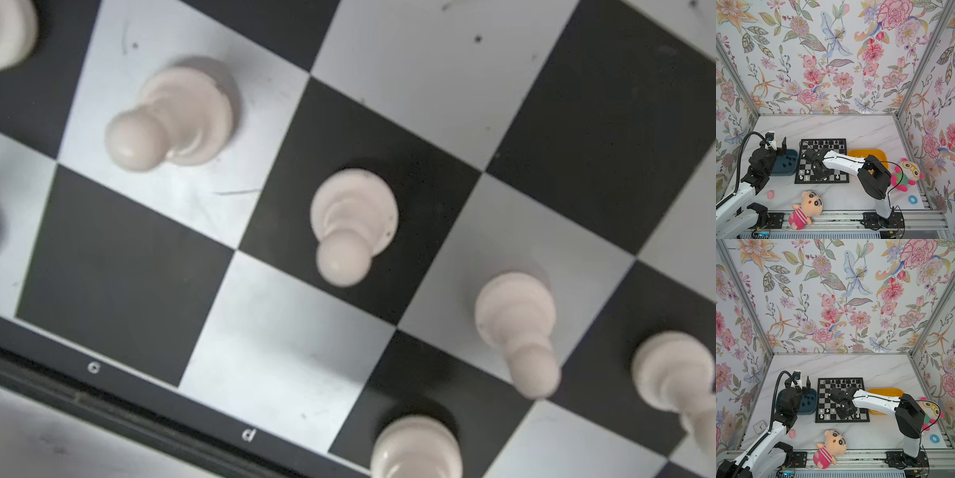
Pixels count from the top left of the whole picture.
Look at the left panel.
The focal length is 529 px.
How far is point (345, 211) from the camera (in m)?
0.092
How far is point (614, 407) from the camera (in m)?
0.118
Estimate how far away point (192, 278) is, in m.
0.106
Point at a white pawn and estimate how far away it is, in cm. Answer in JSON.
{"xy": [518, 323], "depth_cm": 9.9}
